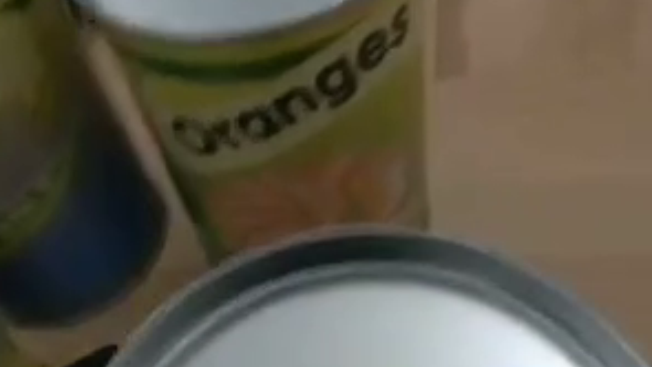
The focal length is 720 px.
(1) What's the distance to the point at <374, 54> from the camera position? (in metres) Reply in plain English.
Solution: The point at <374, 54> is at a depth of 0.131 m.
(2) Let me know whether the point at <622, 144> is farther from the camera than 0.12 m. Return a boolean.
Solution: True
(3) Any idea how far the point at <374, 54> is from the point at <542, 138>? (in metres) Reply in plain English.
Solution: The distance from the point at <374, 54> to the point at <542, 138> is 0.107 m.
